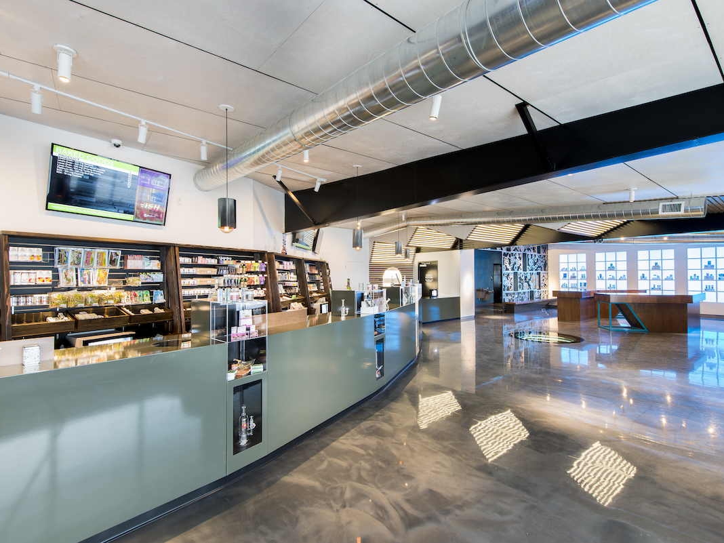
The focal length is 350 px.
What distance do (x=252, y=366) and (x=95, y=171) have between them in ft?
13.9

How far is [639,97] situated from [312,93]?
330cm

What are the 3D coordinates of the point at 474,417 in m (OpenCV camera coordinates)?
(1.30, 1.70, 4.05)

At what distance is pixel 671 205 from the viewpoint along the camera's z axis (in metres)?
7.36

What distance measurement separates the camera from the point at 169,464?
2.44m

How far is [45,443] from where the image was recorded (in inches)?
77.5

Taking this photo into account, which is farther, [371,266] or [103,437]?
[371,266]

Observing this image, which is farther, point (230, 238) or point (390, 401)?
point (230, 238)

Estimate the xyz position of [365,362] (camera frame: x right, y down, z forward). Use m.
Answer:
(0.05, 1.22, 4.63)

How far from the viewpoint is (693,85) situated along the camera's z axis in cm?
326

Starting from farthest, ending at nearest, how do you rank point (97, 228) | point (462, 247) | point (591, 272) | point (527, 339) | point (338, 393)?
point (591, 272) > point (462, 247) > point (527, 339) > point (97, 228) > point (338, 393)

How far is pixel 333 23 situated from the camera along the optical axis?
2.53 meters

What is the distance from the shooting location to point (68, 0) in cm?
235

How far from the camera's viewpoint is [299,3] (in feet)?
7.69

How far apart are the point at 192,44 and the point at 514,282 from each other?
1885cm

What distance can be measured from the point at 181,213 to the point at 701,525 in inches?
286

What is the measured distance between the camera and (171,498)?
244 centimetres

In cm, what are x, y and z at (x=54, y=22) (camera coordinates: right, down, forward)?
(-229, -185, 255)

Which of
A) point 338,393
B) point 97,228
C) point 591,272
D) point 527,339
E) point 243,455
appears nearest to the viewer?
point 243,455

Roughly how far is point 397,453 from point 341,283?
916cm

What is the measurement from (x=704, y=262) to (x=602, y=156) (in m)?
15.3

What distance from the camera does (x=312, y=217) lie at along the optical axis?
7.73 meters
